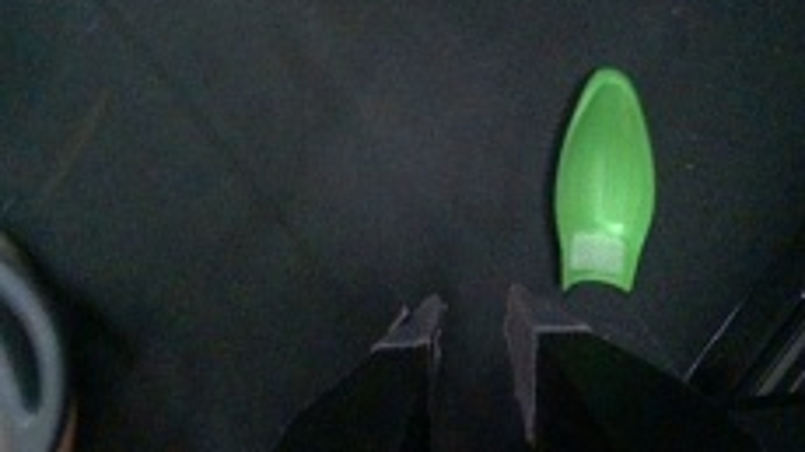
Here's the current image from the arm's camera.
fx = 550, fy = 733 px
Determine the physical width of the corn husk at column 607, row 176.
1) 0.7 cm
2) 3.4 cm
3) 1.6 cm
2) 3.4 cm
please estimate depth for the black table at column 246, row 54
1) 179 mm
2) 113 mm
1) 179 mm
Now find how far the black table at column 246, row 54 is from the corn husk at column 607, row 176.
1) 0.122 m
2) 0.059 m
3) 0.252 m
1) 0.122 m
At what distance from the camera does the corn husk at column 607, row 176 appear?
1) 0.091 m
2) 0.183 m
2) 0.183 m
